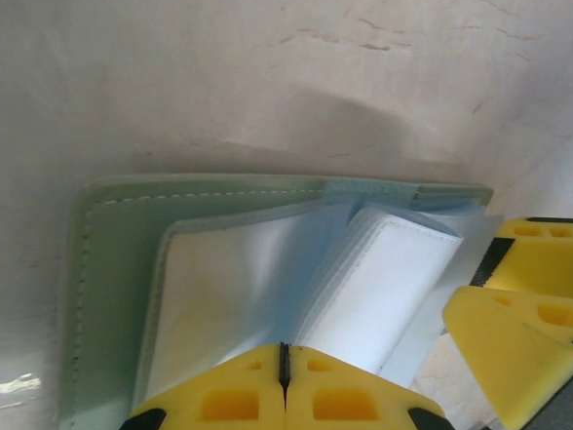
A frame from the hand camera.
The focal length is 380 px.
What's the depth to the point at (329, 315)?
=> About 10.0 cm
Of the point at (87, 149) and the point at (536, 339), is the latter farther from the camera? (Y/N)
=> Y
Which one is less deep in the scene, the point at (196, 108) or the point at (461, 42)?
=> The point at (196, 108)
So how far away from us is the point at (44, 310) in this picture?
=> About 7.3 cm
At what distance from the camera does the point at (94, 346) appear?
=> About 7.5 cm
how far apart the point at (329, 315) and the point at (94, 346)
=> About 5.6 cm
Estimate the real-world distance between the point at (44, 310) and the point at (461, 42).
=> About 12.3 cm
